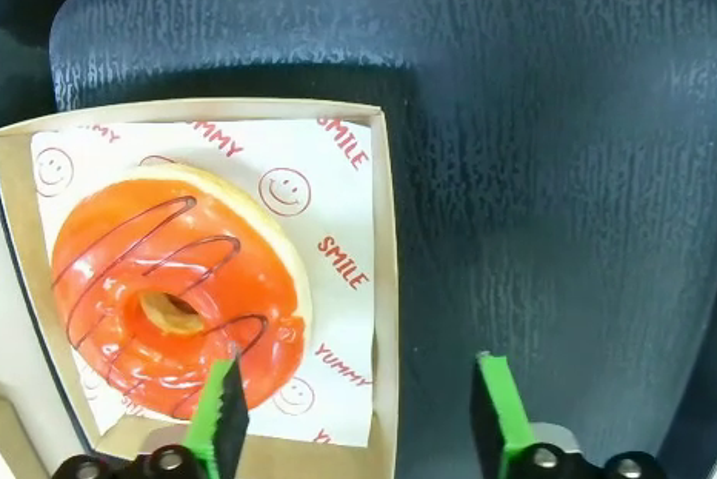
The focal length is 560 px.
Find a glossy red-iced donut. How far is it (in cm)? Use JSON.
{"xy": [177, 278], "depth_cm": 16.0}
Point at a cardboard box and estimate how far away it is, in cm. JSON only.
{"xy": [276, 462], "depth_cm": 20.5}
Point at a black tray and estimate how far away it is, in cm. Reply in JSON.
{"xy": [603, 94], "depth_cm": 15.8}
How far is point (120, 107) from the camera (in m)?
0.154
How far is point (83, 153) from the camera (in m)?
0.162
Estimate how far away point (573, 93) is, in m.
0.159
